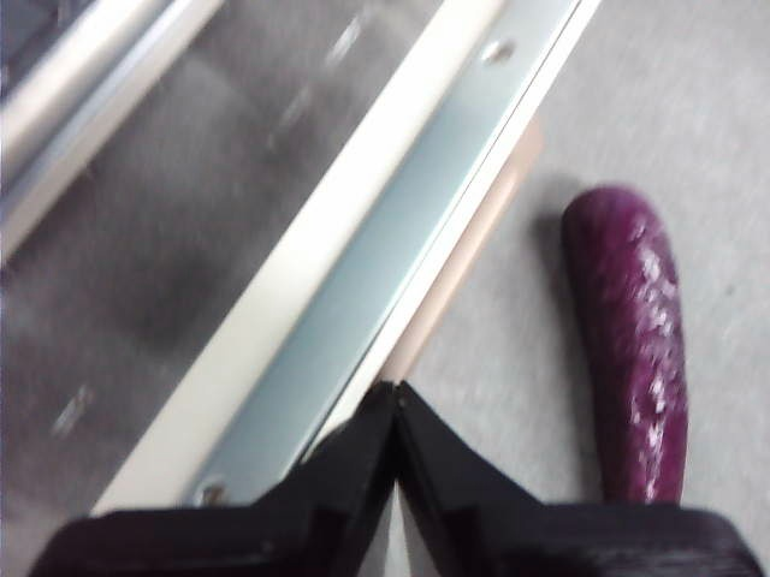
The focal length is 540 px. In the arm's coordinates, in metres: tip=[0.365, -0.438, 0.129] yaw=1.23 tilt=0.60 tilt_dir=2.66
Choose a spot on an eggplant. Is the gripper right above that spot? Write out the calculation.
Eggplant: at (626, 338)
Going straight down, the gripper lands at: (372, 420)
Offset right in the picture: about 0.101 m
Offset up in the picture: about 0.032 m
Picture right, in the arm's axes = (cos(yaw), sin(yaw)) = (cos(1.23), sin(1.23)) = (0.334, 0.942)
Picture up, in the arm's axes = (-sin(yaw), cos(yaw)) = (-0.942, 0.334)
Move = offset right * picture right + offset up * picture up = 0.101 * (0.334, 0.942) + 0.032 * (-0.942, 0.334) = (0.004, 0.106) m
Goal = tip + move = (0.365, -0.438) + (0.004, 0.106) = (0.369, -0.332) m
Distance to move = sqrt(0.004^2 + 0.106^2) = 0.106 m
Lined up (within 0.02 m)? 0.106 >= 0.02, so no
